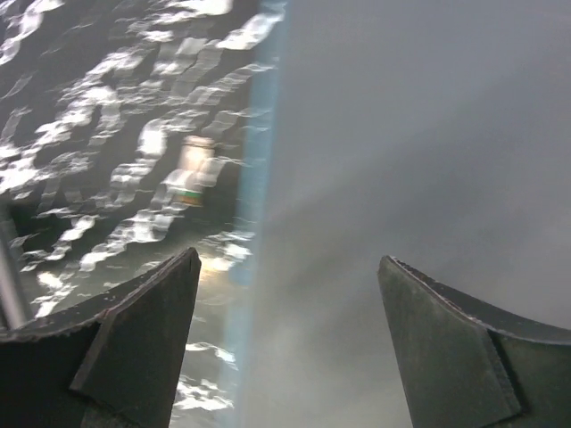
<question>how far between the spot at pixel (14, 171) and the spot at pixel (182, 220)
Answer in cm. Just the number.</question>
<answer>20.4</answer>
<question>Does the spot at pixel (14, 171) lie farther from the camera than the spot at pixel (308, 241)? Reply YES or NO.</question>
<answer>YES</answer>
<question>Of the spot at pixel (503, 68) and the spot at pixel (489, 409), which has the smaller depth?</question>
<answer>spot at pixel (489, 409)</answer>
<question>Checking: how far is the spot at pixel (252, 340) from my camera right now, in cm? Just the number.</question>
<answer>21.5</answer>
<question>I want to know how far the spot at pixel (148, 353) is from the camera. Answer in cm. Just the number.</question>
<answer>9.7</answer>
